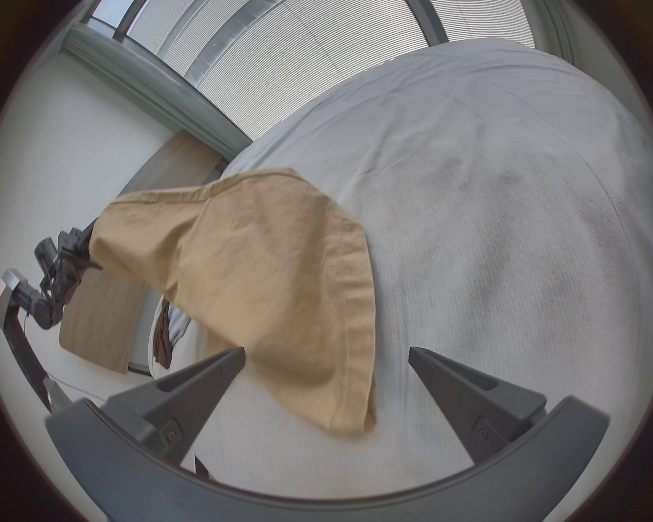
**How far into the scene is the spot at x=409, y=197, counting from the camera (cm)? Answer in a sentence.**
The spot at x=409, y=197 lies at roughly 15.5 cm from the camera.

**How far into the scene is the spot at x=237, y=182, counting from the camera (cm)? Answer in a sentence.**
The spot at x=237, y=182 lies at roughly 15.8 cm from the camera.

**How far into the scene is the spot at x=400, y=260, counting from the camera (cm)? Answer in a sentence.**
The spot at x=400, y=260 lies at roughly 13.8 cm from the camera.

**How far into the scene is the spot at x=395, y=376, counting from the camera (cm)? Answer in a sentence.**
The spot at x=395, y=376 lies at roughly 10.3 cm from the camera.

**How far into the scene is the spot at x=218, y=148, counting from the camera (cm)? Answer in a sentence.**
The spot at x=218, y=148 lies at roughly 104.5 cm from the camera.

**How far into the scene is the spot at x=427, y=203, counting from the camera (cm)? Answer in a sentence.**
The spot at x=427, y=203 lies at roughly 14.1 cm from the camera.

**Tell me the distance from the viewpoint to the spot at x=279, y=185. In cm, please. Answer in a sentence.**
The picture puts the spot at x=279, y=185 at a depth of 14.8 cm.

